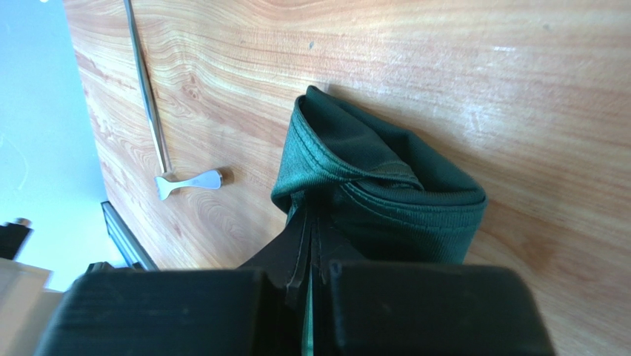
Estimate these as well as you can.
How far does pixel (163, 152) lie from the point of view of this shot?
30.6 centimetres

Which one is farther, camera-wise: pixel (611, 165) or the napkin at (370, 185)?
the napkin at (370, 185)

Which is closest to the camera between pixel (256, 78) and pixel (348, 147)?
pixel (348, 147)

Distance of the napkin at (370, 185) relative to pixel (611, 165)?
6.2 centimetres

